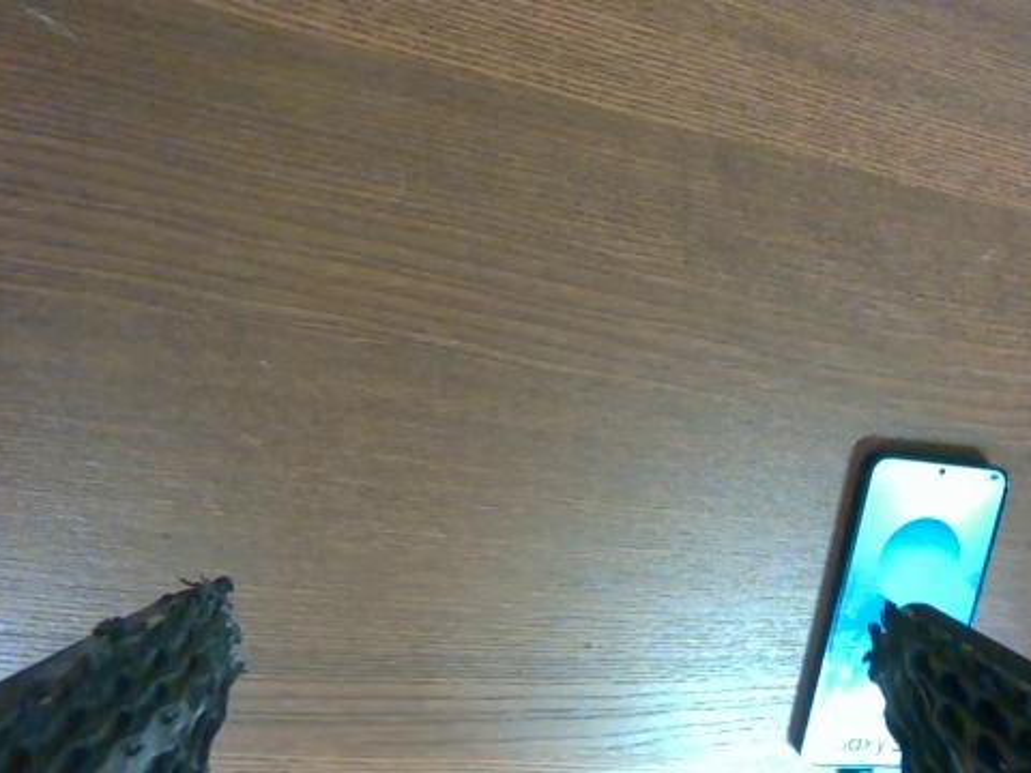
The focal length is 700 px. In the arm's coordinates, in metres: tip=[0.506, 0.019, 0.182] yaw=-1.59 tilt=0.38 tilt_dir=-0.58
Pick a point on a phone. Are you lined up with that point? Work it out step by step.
Phone: pixel (926, 501)
Going straight down, the gripper lands at: (466, 407)
Error right in the picture ≈ 0.209 m
Error up in the picture ≈ -0.048 m
Picture right, in the arm's axes = (cos(yaw), sin(yaw)) = (cos(-1.59), sin(-1.59)) = (-0.019, -1.000)
Picture up, in the arm's axes = (-sin(yaw), cos(yaw)) = (1.000, -0.019)
Move = error right × picture right + error up × picture up = 0.209 × (-0.019, -1.000) + (-0.048) × (1.000, -0.019) = (-0.052, -0.208) m
New position = tip + move = (0.506, 0.019) + (-0.052, -0.208) = (0.454, -0.189) m
Distance to move = √((-0.052)² + (-0.208)²) = 0.214 m
Lined up (within 0.02 m)? 0.214 ≥ 0.02, so no
